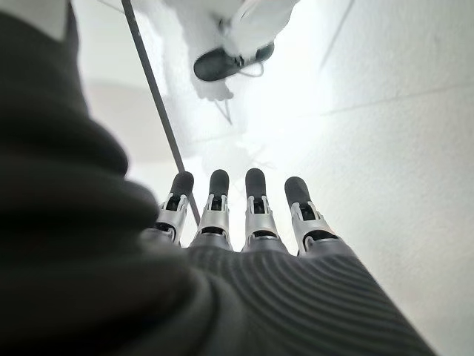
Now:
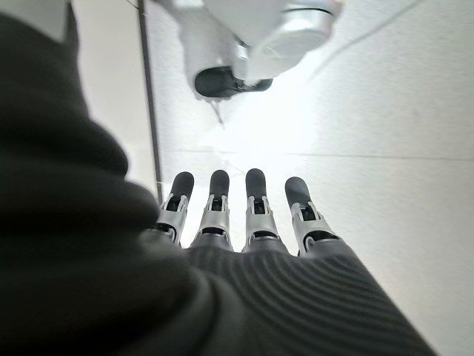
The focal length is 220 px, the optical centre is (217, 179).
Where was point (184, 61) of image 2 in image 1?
[180, 53]
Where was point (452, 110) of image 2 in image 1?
out of view
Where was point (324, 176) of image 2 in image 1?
[349, 131]
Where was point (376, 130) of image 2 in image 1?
[396, 68]
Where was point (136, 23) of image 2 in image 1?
[127, 28]
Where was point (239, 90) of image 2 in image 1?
[240, 66]
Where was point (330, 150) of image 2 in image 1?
[350, 102]
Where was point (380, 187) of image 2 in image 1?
[413, 129]
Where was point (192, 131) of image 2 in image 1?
[203, 120]
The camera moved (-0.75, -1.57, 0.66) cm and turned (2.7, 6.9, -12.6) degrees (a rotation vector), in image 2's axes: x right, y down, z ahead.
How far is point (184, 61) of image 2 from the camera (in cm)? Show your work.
In image 1: (180, 53)
Lens distortion: small
With the camera's turn undone = (180, 53) rotated by (-2.7, -6.9, 12.6) degrees = (181, 56)
Parallax in y = 56 - 61 = -5 px, too small to triangulate
Estimated depth: about 50.5 cm
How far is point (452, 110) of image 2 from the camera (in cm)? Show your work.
In image 1: out of view, so can't triangulate
Estimated depth: about 47.4 cm
